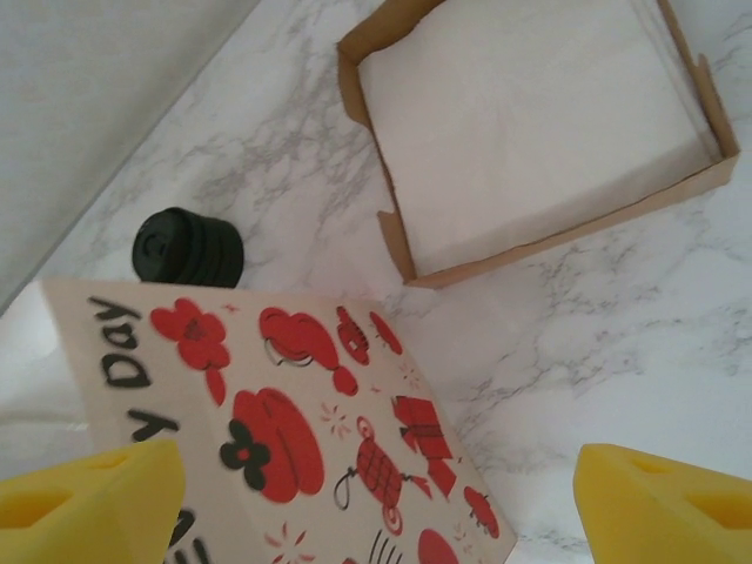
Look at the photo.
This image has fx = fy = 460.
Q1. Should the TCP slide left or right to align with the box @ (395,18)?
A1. right

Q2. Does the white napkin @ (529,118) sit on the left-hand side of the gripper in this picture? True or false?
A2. false

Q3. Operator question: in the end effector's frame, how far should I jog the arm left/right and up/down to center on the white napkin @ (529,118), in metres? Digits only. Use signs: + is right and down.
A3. (0.103, -0.045)

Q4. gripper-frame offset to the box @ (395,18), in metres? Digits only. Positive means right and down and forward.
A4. (0.011, -0.112, 0.344)

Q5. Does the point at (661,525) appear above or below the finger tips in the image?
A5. below

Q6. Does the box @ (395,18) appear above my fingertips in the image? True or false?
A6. true

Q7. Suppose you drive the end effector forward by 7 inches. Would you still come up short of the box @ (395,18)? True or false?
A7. true

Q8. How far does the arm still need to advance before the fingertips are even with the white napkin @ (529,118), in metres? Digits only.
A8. 0.270

